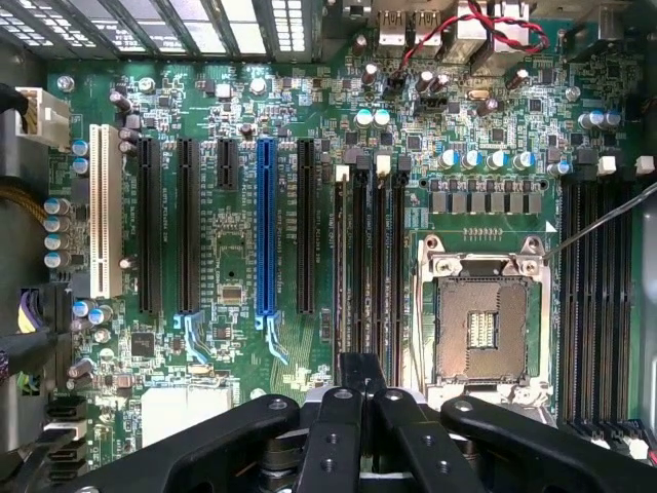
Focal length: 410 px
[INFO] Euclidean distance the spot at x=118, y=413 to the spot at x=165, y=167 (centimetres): 13.5
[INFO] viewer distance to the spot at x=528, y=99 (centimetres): 22.0
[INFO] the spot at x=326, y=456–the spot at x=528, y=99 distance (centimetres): 21.8
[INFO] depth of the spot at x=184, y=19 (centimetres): 17.6
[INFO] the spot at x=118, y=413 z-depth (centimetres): 21.7
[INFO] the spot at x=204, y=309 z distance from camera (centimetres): 21.8
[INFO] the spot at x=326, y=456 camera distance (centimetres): 7.9
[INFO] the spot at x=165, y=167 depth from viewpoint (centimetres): 21.5
